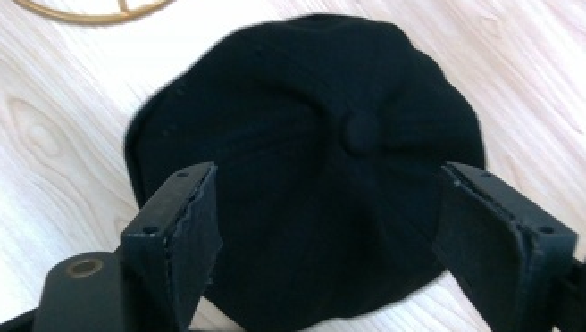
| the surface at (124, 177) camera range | 24 centimetres |
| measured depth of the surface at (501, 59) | 28 centimetres |
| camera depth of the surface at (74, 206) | 23 centimetres |
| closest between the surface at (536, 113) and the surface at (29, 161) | the surface at (29, 161) |
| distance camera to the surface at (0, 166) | 23 centimetres |
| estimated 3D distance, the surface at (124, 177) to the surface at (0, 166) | 7 centimetres |
